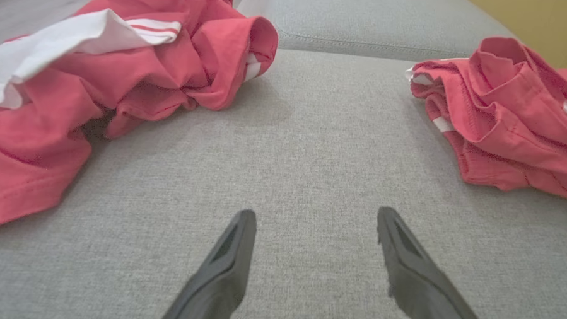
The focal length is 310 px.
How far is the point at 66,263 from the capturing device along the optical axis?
158mm

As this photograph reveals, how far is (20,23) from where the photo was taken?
4.841ft

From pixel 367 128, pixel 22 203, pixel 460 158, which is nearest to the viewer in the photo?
pixel 22 203

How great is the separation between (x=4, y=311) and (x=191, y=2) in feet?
0.785

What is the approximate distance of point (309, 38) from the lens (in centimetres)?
55.6

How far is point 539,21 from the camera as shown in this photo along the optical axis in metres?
0.634

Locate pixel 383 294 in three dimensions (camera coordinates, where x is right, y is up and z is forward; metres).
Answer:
(0.049, -0.067, 0.143)

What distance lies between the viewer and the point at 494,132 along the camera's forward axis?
163 mm

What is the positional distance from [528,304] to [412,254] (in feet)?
0.397

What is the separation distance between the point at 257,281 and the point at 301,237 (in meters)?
0.034

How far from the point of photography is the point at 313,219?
0.577 feet

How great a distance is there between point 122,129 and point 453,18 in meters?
0.648

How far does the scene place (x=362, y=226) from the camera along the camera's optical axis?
0.566 feet

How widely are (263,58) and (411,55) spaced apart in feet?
1.305

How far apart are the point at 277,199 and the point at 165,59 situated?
0.442 feet

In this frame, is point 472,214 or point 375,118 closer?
point 472,214

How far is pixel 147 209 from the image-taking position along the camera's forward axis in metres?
0.181

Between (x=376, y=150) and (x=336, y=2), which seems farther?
(x=336, y=2)

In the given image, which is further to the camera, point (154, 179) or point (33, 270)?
point (154, 179)

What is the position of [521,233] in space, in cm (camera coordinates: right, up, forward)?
(14.4, -4.4, 16.8)

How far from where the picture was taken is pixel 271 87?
29.5 centimetres

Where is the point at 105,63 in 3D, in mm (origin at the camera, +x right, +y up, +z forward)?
(-108, 58, 203)

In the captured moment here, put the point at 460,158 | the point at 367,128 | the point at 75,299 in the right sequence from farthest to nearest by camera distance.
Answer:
1. the point at 367,128
2. the point at 460,158
3. the point at 75,299
